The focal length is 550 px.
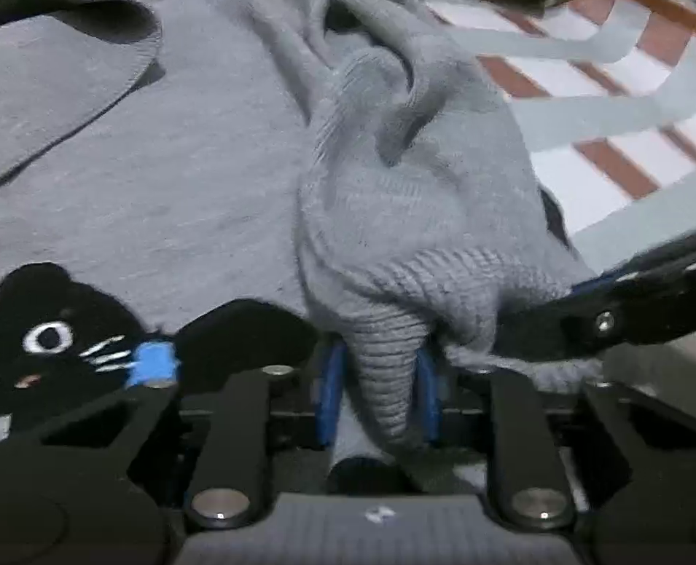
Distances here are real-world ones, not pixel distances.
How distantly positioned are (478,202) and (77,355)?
0.16 m

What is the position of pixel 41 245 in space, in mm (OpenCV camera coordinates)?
(-107, -10, 169)

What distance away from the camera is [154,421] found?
0.08m

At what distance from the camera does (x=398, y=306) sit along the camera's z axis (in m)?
0.15

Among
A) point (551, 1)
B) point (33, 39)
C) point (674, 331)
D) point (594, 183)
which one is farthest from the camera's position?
point (551, 1)

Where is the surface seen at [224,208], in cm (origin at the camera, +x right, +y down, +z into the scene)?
(-4.9, -2.9, 21.2)

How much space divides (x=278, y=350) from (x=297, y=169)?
10.5 centimetres

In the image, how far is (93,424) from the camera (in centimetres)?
8.0

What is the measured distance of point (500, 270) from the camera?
0.502 ft

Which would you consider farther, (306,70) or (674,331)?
(306,70)

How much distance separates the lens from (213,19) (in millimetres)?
318

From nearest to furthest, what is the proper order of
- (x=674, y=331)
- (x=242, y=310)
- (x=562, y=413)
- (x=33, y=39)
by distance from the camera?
1. (x=562, y=413)
2. (x=674, y=331)
3. (x=242, y=310)
4. (x=33, y=39)

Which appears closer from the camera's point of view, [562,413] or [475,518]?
[475,518]

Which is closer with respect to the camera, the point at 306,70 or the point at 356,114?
the point at 356,114

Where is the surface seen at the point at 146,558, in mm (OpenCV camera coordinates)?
(-22, 32, 52)

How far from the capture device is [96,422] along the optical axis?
0.08 metres

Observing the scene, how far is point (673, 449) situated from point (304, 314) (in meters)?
0.13

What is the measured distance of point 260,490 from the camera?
0.07 m

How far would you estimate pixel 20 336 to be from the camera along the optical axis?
13.8 cm

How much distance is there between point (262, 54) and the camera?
0.30 metres

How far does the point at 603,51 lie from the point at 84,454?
78.1cm

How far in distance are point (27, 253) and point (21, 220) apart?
0.02 meters

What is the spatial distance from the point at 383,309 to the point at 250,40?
23.4cm
